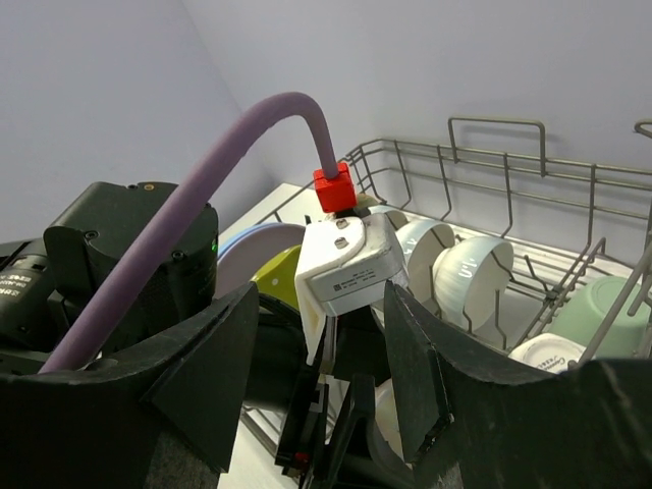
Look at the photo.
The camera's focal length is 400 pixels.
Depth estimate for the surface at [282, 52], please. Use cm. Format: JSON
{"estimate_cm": 73.2}
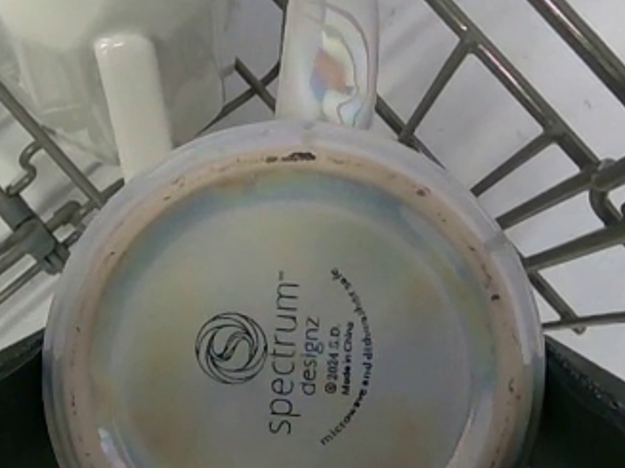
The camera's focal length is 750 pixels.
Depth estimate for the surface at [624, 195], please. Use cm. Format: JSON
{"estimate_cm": 34.3}
